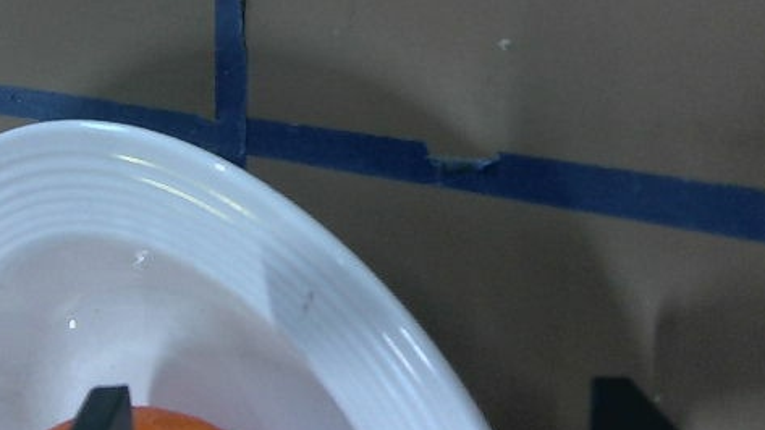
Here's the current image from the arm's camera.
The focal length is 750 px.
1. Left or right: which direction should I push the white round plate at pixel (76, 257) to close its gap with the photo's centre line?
right
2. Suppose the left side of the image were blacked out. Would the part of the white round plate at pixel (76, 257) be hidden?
yes
